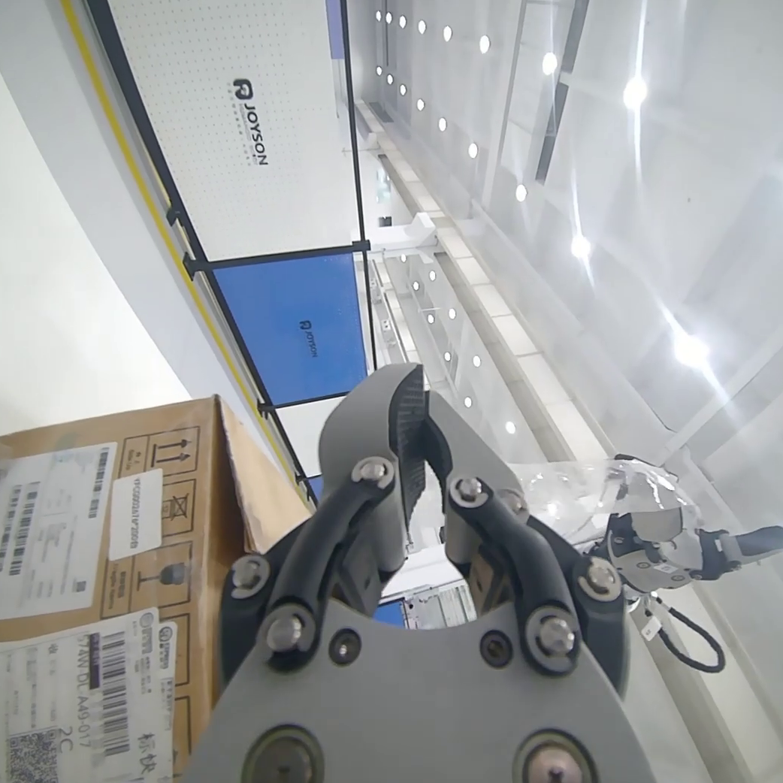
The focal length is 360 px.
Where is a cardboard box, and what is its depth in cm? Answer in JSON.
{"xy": [80, 569], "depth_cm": 18.5}
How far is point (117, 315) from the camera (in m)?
0.41
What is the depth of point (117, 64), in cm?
146.2
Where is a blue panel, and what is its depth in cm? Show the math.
Pixel: (289, 329)
Endpoints: (240, 338), (360, 323)
Size in the image = sqrt((360 - 240)**2 + (338 - 323)**2) = 121 px
Physical size ~ 93.9 cm
Depth = focal length * physical size / size in the image = 360 * 93.9 / 121 = 279.4 cm
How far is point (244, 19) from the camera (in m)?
1.46
